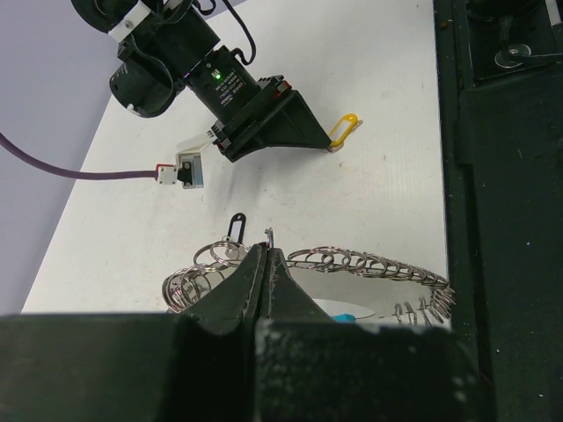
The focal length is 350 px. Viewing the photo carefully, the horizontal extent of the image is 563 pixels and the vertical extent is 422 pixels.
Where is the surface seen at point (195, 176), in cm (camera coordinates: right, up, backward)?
(-9.0, 4.1, -37.1)

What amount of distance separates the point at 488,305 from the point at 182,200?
40.5 cm

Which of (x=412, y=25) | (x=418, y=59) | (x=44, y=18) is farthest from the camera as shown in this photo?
(x=44, y=18)

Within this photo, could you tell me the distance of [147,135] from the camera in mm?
644

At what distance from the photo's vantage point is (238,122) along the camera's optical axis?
35.6 cm

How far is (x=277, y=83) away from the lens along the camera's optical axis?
1.135 feet

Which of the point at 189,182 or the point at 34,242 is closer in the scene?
the point at 189,182

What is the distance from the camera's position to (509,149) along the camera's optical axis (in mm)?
313

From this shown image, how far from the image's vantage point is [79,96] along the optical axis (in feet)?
2.477

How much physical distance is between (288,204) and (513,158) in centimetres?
23.0

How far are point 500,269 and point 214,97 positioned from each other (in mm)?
304

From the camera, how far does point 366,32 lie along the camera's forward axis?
467 millimetres

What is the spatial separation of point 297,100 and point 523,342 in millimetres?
290

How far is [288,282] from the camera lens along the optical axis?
10.1 centimetres

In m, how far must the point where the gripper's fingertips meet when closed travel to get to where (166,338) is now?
0.116

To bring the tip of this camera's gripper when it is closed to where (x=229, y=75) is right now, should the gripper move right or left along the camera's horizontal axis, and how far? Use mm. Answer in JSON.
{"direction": "left", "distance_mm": 45}

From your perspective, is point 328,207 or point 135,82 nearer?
point 135,82

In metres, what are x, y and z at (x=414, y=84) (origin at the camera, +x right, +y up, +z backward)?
(0.155, 0.149, -0.394)

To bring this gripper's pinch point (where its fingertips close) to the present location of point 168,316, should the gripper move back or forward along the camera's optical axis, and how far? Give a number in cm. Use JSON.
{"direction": "back", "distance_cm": 11.4}

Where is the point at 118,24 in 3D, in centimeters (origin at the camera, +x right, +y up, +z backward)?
(-12.7, 15.1, -27.0)

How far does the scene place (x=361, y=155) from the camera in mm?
390

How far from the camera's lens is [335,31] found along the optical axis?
0.500 meters

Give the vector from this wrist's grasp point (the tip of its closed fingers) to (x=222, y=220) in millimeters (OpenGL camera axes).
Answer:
(-71, 10, -309)

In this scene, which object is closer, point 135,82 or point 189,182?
point 135,82

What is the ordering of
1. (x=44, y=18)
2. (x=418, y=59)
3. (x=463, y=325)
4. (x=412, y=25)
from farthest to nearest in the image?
(x=44, y=18)
(x=412, y=25)
(x=418, y=59)
(x=463, y=325)

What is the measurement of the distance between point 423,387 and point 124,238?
0.582 metres

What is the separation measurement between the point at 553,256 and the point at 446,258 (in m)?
0.076
